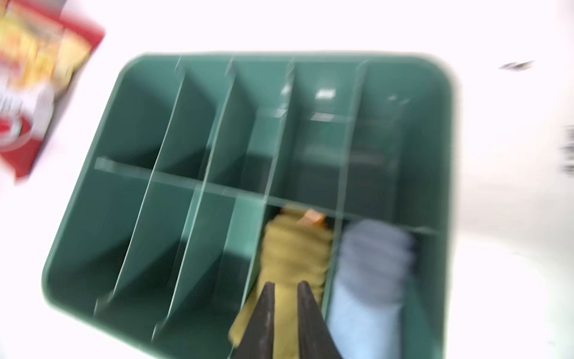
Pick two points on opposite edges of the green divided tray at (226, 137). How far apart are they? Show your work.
Real size ≈ 30.8 cm
Edges: (67, 206), (448, 207)
Size in pixels = sqrt((448 - 67)^2 + (207 - 206)^2) = 381 px
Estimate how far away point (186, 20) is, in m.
0.335
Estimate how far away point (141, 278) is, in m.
0.198
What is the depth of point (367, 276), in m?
0.129
